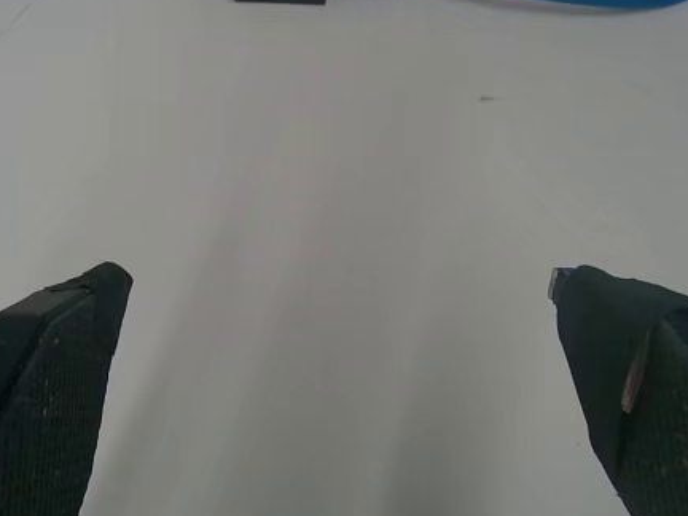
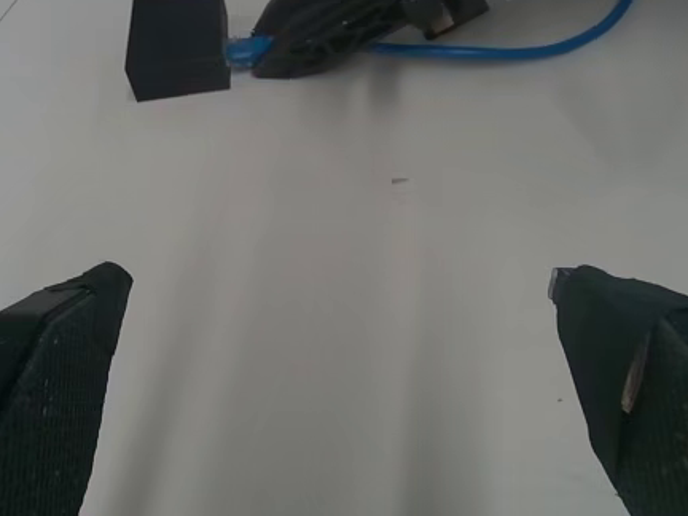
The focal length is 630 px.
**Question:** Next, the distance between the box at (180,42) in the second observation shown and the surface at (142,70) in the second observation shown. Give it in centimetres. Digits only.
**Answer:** 2.2

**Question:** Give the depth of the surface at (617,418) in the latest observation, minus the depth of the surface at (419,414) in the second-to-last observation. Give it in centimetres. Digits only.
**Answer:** -8.8

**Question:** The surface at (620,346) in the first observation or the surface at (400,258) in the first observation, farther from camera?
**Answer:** surface at (400,258) in the first observation

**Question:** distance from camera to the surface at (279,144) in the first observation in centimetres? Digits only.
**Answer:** 22.8

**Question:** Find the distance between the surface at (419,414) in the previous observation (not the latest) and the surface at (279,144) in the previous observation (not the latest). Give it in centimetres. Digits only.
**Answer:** 11.0

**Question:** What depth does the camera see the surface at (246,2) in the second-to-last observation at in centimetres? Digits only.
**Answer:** 27.3

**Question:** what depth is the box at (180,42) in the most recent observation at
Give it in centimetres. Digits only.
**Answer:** 27.1

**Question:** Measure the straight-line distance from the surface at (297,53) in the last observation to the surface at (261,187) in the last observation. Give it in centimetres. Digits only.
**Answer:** 6.6

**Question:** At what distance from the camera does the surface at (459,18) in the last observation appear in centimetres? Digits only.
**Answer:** 24.5

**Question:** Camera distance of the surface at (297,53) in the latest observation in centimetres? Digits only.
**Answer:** 26.4

